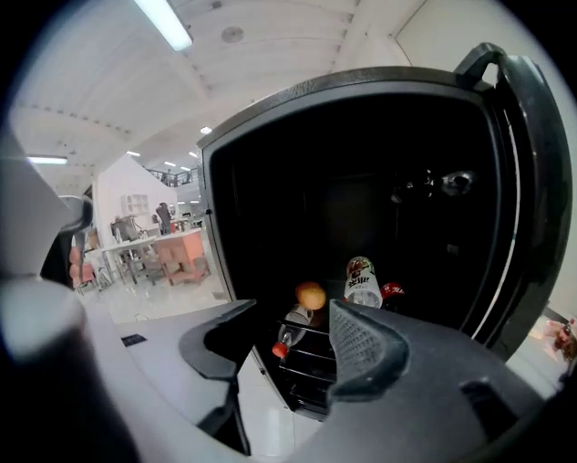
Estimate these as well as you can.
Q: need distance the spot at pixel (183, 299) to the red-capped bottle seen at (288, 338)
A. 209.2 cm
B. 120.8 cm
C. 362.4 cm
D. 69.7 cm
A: A
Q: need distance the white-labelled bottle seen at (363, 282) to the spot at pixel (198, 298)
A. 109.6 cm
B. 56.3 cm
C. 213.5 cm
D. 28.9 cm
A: C
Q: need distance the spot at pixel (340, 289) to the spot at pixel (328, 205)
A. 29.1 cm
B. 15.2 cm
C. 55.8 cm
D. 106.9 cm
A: A
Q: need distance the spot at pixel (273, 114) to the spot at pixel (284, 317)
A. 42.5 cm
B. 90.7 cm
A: A
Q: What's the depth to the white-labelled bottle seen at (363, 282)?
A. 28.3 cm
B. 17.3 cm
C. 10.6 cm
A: A
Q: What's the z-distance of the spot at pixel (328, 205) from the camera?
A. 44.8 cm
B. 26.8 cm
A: A
